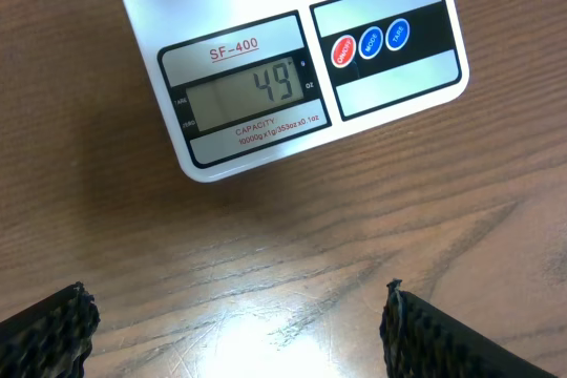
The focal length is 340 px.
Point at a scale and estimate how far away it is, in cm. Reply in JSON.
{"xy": [279, 75], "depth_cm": 15.4}
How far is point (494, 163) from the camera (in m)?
0.185
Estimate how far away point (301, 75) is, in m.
0.156
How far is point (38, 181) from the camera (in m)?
0.159
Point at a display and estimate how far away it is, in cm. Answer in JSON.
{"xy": [264, 87], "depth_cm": 15.4}
